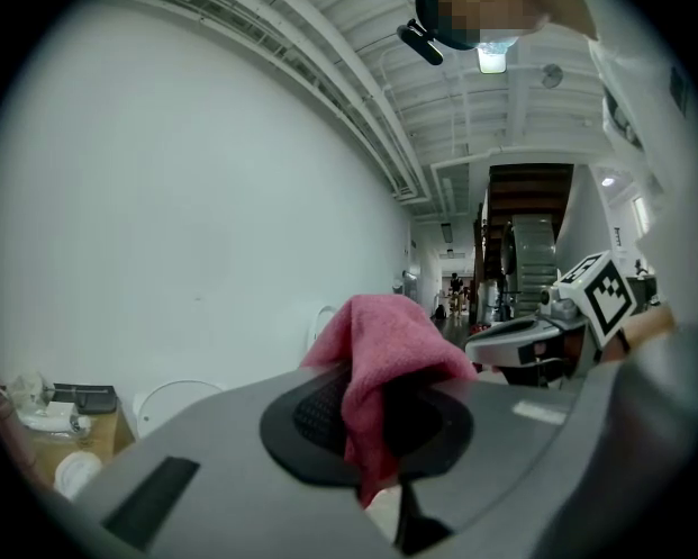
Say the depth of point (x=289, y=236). Its depth is about 0.97m.
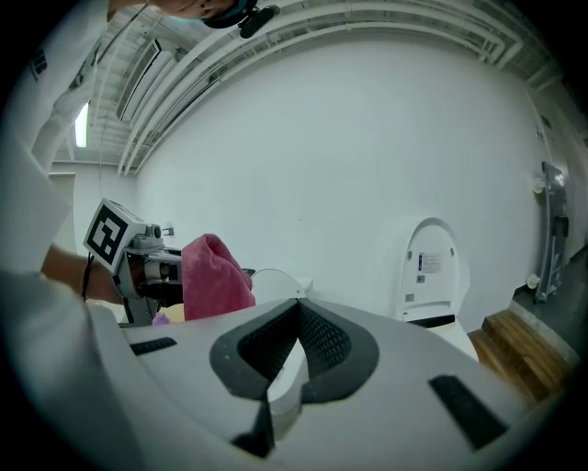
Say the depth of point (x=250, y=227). Its depth is about 1.01m.
